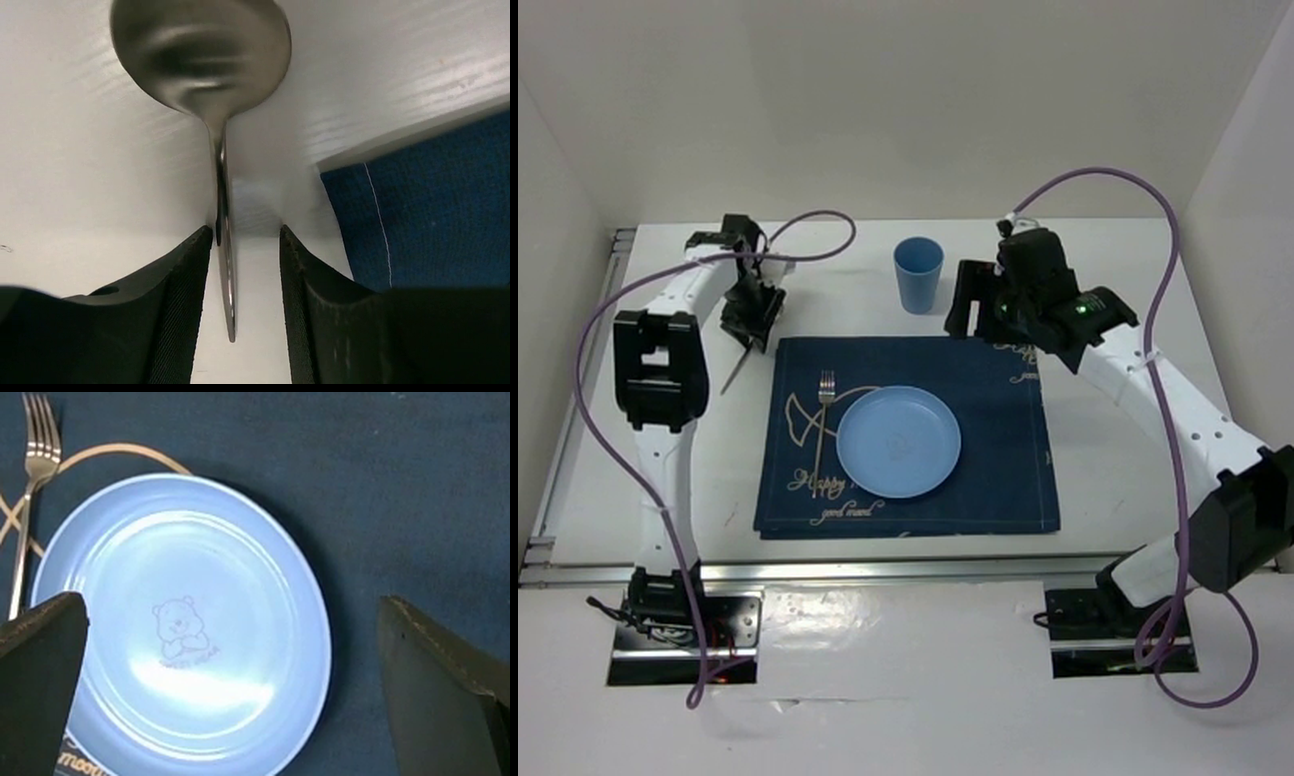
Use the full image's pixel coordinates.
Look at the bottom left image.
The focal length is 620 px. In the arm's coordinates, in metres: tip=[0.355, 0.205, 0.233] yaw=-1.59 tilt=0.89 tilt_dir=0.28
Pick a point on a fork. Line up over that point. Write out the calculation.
Fork: at (32, 486)
Spot straight below the gripper: (374, 549)
Error right in the picture ≈ -0.232 m
Error up in the picture ≈ 0.038 m
Picture right, in the arm's axes = (cos(yaw), sin(yaw)) = (cos(-1.59), sin(-1.59)) = (-0.019, -1.000)
Picture up, in the arm's axes = (-sin(yaw), cos(yaw)) = (1.000, -0.019)
Move = error right × picture right + error up × picture up = -0.232 × (-0.019, -1.000) + 0.038 × (1.000, -0.019) = (0.042, 0.231) m
Target = tip + move = (0.355, 0.205) + (0.042, 0.231) = (0.397, 0.436) m
Distance to move = √(0.042² + 0.231²) = 0.235 m
Lined up before the move (within 0.02 m)? 0.235 ≥ 0.02, so no
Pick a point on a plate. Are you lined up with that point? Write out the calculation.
Plate: at (183, 635)
Spot straight below the gripper: (374, 549)
Error right in the picture ≈ -0.120 m
Error up in the picture ≈ -0.058 m
Picture right, in the arm's axes = (cos(yaw), sin(yaw)) = (cos(-1.59), sin(-1.59)) = (-0.019, -1.000)
Picture up, in the arm's axes = (-sin(yaw), cos(yaw)) = (1.000, -0.019)
Move = error right × picture right + error up × picture up = -0.120 × (-0.019, -1.000) + (-0.058) × (1.000, -0.019) = (-0.056, 0.121) m
Target = tip + move = (0.355, 0.205) + (-0.056, 0.121) = (0.299, 0.326) m
Distance to move = √((-0.056)² + 0.121²) = 0.133 m
Lined up (within 0.02 m)? 0.133 ≥ 0.02, so no
